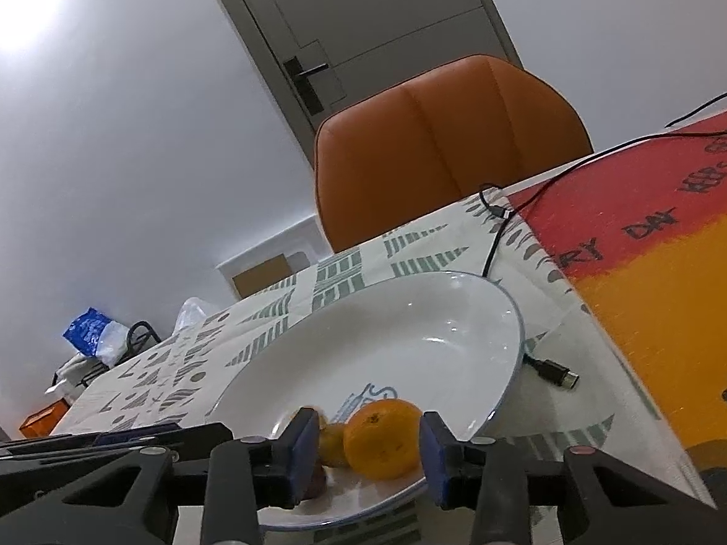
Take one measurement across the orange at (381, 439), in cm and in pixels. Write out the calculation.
Actual size ~ 4.0 cm
Edges: (380, 481), (383, 400)
Size in the image = sqrt((383 - 380)**2 + (481 - 400)**2) = 81 px
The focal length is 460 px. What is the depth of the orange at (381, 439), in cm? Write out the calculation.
Distance from the camera = focal length * actual size / size in the image = 460 * 4.0 / 81 = 22.7 cm
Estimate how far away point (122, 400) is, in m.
0.514
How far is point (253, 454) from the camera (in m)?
0.095
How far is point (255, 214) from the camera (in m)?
1.776
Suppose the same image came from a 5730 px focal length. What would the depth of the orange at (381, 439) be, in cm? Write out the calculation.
Distance from the camera = focal length * actual size / size in the image = 5730 * 4.0 / 81 = 283.0 cm
